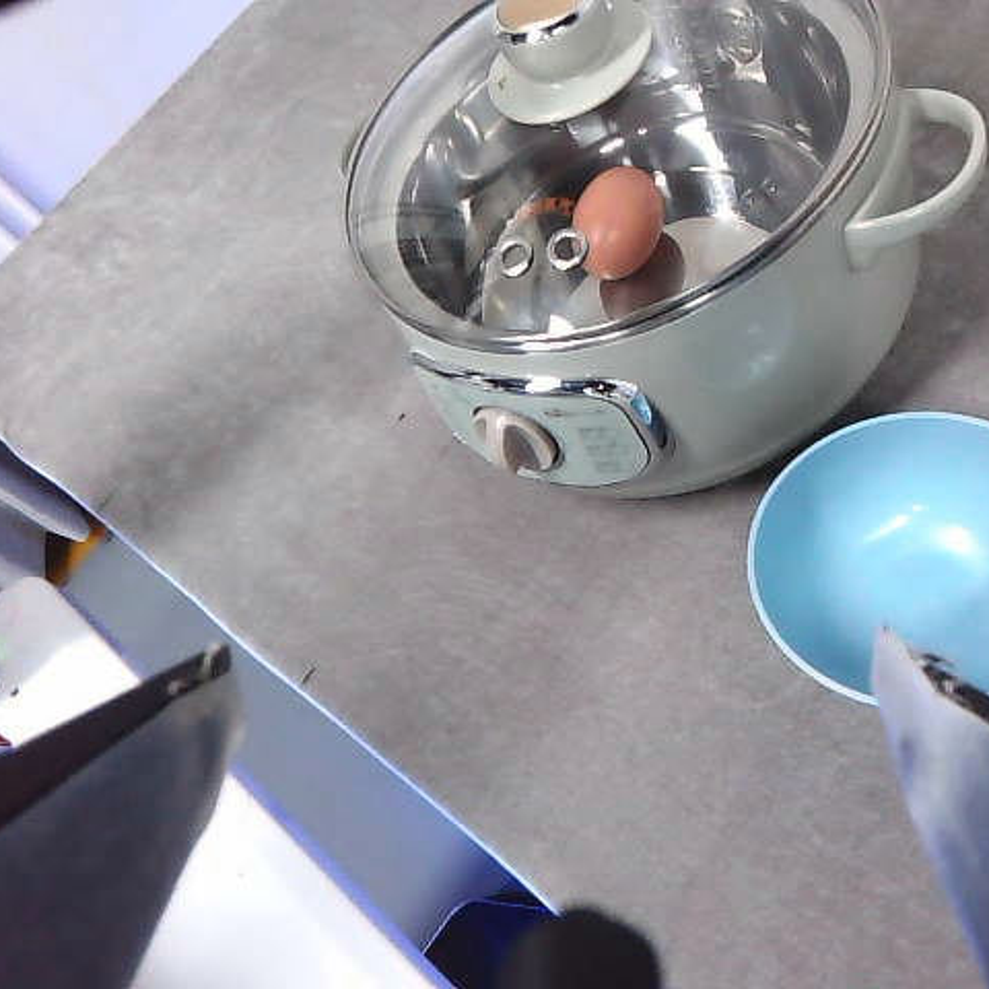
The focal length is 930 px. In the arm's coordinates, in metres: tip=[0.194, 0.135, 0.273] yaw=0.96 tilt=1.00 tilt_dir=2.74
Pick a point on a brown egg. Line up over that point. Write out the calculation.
Brown egg: pixel (621, 205)
Going straight down, the gripper lands at: (781, 948)
Error right in the picture ≈ -0.025 m
Error up in the picture ≈ 0.301 m
Picture right, in the arm's axes = (cos(yaw), sin(yaw)) = (cos(0.96), sin(0.96)) = (0.574, 0.819)
Picture up, in the arm's axes = (-sin(yaw), cos(yaw)) = (-0.819, 0.574)
Move = error right × picture right + error up × picture up = -0.025 × (0.574, 0.819) + 0.301 × (-0.819, 0.574) = (-0.261, 0.152) m
Goal = tip + move = (0.194, 0.135) + (-0.261, 0.152) = (-0.067, 0.287) m
Distance to move = √((-0.261)² + 0.152²) = 0.302 m
Already lined up (within 0.02 m)? 0.302 ≥ 0.02, so no
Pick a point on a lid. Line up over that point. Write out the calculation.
Lid: pixel (580, 165)
Going straight down, the gripper lands at: (781, 948)
Error right in the picture ≈ -0.048 m
Error up in the picture ≈ 0.353 m
Picture right, in the arm's axes = (cos(yaw), sin(yaw)) = (cos(0.96), sin(0.96)) = (0.574, 0.819)
Picture up, in the arm's axes = (-sin(yaw), cos(yaw)) = (-0.819, 0.574)
Move = error right × picture right + error up × picture up = -0.048 × (0.574, 0.819) + 0.353 × (-0.819, 0.574) = (-0.317, 0.163) m
Goal = tip + move = (0.194, 0.135) + (-0.317, 0.163) = (-0.123, 0.298) m
Distance to move = √((-0.317)² + 0.163²) = 0.356 m
Already lined up (within 0.02 m)? 0.356 ≥ 0.02, so no
